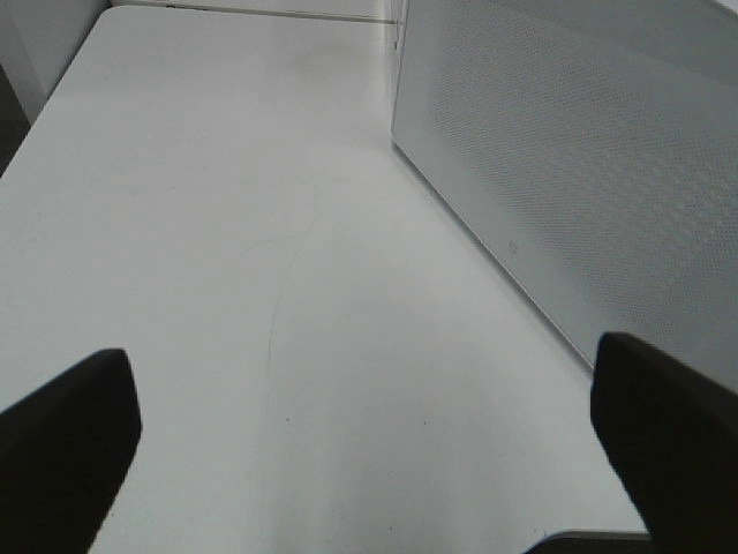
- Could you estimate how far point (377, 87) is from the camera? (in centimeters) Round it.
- 63 cm
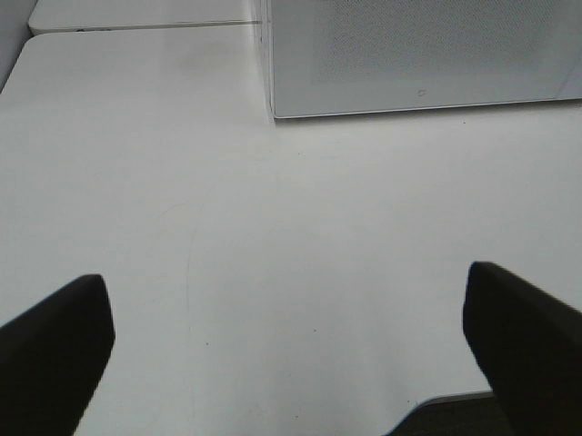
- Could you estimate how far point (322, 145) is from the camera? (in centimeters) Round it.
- 53 cm
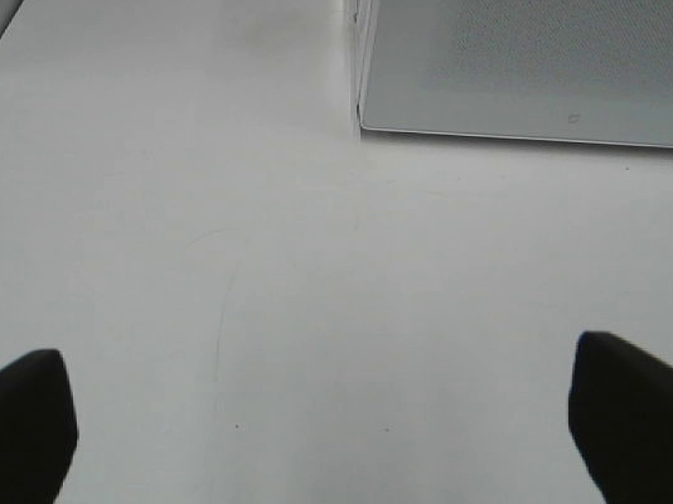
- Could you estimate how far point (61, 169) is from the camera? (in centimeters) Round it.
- 49 cm
